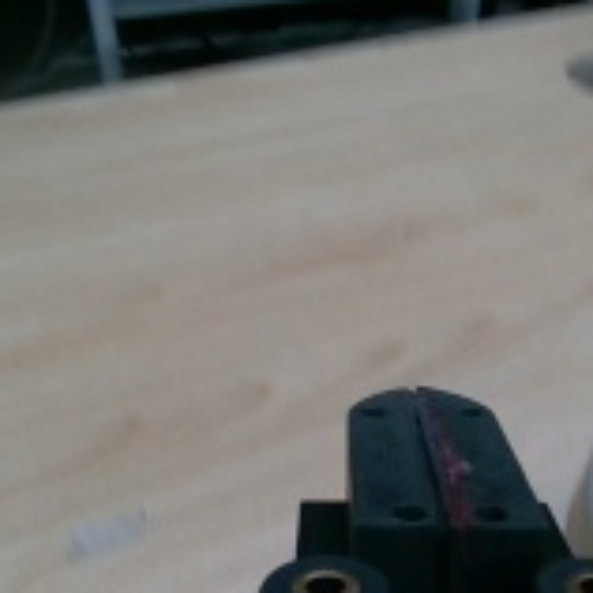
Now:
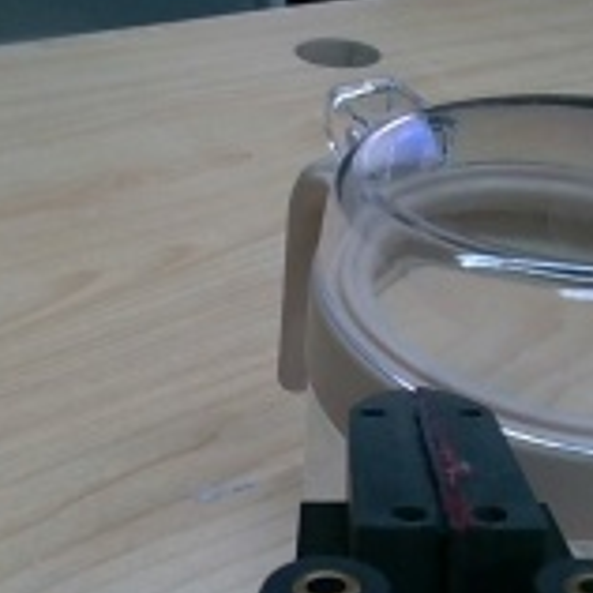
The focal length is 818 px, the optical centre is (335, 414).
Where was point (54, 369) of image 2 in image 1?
hidden
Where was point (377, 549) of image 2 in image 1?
on the gripper
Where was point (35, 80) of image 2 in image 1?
[308, 105]
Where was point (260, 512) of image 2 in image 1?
out of view
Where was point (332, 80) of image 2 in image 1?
out of view
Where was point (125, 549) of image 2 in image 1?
out of view
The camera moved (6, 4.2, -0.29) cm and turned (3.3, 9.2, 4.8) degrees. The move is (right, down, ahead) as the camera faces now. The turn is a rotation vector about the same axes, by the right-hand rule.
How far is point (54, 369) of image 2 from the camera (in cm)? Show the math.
Match in image 1: hidden, so can't triangulate
Estimated depth ≈ 24.7 cm
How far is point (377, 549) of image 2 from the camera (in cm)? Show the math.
Match in image 1: it moves with the camera, so can't triangulate
Estimated depth ≈ 8.1 cm
